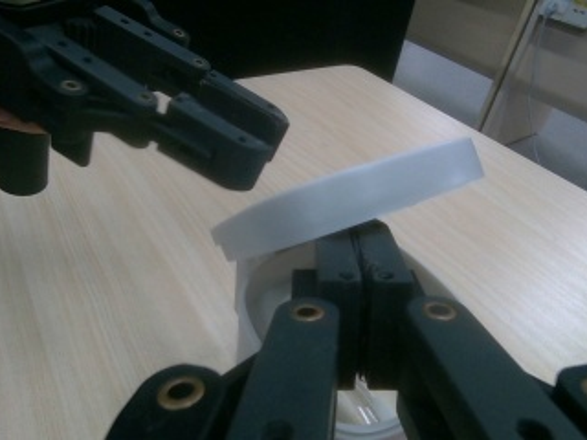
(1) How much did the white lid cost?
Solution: I can't tell the lid's price from a photo.
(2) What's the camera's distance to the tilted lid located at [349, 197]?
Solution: 9.2cm
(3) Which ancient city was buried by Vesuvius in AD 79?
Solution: Pompeii was buried by the eruption of Vesuvius in AD 79.
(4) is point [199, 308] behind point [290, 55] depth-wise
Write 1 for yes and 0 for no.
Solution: 0
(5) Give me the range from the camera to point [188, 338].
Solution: 23.7cm
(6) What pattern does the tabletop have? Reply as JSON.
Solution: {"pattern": "wood grain"}
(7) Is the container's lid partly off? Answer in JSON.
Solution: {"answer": "yes"}
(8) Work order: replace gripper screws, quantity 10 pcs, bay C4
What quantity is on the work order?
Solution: 10 pcs
